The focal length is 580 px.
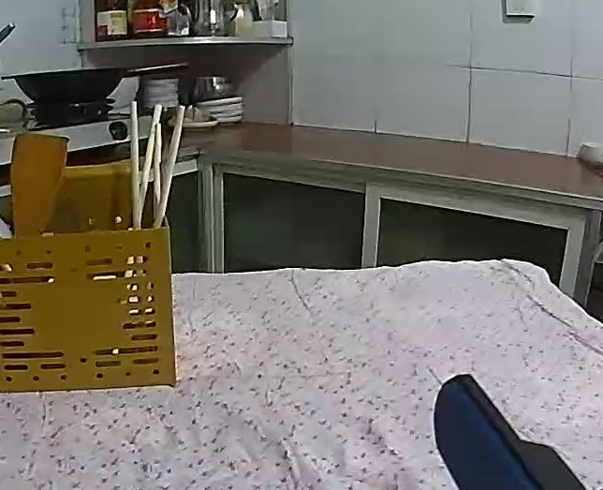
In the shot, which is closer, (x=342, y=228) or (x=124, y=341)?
(x=124, y=341)

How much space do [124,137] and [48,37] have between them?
0.623 meters

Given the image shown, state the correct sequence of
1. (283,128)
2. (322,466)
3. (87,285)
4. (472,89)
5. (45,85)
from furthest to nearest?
(283,128) → (472,89) → (45,85) → (87,285) → (322,466)

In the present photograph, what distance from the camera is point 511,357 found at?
498 millimetres

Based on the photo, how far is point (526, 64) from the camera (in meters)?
1.609

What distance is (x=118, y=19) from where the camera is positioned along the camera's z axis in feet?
5.927

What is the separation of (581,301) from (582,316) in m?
0.656

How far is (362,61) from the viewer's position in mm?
1885

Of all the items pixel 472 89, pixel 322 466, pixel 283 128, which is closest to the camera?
pixel 322 466

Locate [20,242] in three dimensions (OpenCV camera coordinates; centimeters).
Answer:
(-20.0, -0.1, 38.1)

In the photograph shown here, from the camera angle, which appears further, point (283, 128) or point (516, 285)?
point (283, 128)

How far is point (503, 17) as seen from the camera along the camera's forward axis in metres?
1.603

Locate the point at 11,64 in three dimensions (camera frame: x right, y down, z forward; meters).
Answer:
(-0.904, -0.579, 1.609)

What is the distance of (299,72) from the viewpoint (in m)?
2.015

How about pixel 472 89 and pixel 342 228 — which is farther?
pixel 472 89

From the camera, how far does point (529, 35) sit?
1.576 metres

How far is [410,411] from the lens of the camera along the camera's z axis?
41.8 centimetres

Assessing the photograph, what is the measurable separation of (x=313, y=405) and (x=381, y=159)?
3.564 feet

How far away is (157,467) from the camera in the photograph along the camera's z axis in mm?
345

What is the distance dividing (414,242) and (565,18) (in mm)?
852

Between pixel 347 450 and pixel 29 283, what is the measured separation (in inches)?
10.11

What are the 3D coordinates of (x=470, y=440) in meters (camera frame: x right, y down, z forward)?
(0.033, 0.036, 0.101)

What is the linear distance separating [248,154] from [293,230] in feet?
0.775
